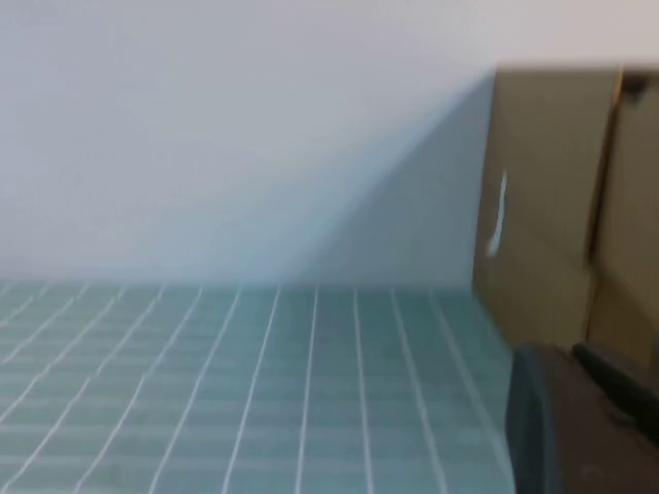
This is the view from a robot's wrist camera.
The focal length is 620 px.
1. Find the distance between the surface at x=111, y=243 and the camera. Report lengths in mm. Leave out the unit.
721
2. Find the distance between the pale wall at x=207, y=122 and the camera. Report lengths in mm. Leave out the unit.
674
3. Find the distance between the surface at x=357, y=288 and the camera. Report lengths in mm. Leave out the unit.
757
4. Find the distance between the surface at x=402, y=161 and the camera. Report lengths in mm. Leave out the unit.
688
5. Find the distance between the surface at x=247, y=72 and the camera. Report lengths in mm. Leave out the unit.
655
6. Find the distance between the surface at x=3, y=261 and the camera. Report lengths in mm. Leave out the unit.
728
